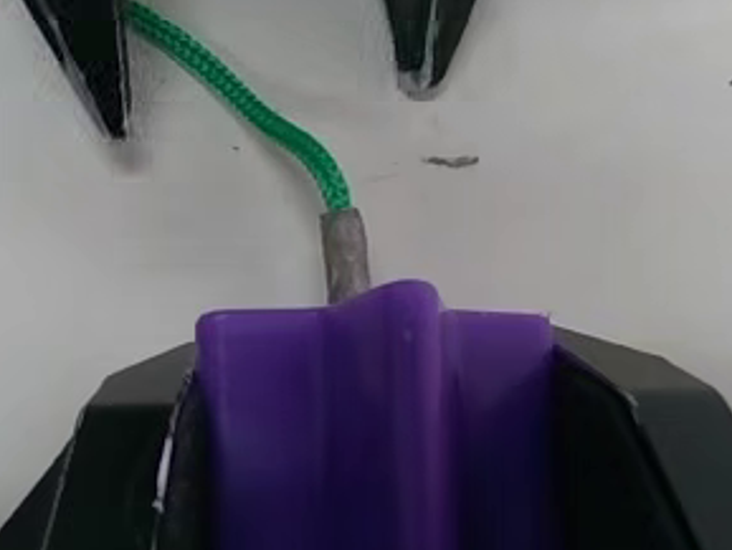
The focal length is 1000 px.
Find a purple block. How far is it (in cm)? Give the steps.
Pixel: (386, 525)
Endpoints: (214, 481), (543, 463)
Size in pixels = sqrt((543 - 214)^2 + (481 - 463)^2) = 329 px
True size: about 2.7 cm
Depth = focal length * true size / size in pixels = 1000 * 2.7 / 329 = 8.2 cm
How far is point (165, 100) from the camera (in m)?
0.11
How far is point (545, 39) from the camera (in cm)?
11.5
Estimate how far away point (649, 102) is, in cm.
11.4
